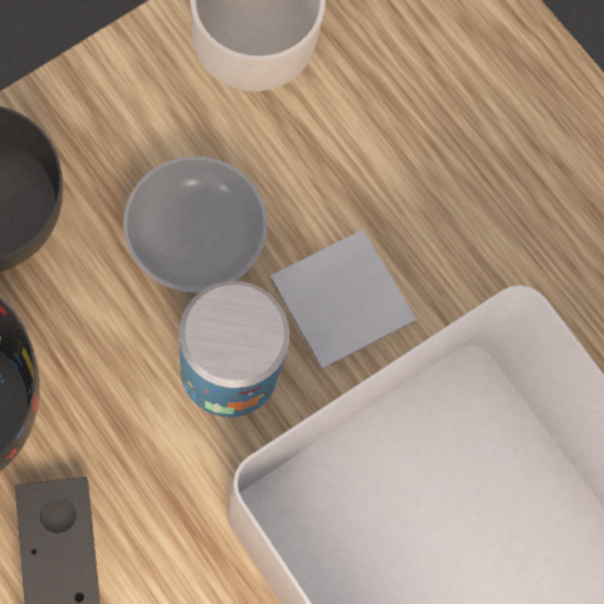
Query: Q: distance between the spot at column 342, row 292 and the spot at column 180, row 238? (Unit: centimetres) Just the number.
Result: 13
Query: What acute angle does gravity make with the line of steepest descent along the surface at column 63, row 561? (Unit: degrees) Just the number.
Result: 90
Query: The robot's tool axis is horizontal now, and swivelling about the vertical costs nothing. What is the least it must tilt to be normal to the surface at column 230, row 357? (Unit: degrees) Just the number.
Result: 90
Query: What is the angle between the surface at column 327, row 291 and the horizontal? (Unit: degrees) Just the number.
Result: 0
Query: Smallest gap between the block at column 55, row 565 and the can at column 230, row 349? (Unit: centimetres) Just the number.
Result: 10
